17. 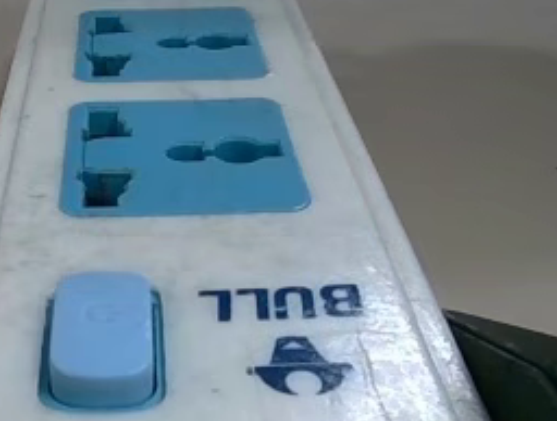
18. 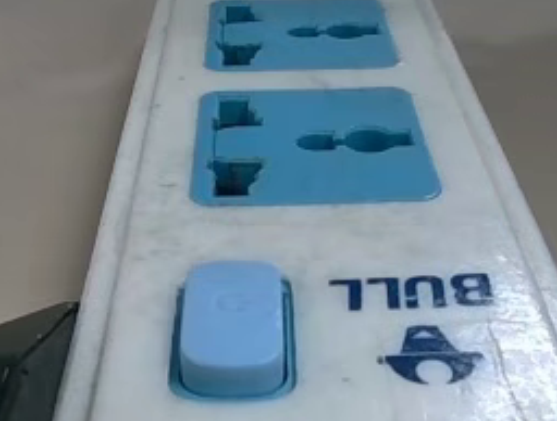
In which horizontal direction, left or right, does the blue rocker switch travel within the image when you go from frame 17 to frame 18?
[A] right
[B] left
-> [A] right
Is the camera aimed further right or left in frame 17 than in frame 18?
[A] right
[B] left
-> [A] right
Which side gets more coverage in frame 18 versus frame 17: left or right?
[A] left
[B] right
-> [A] left
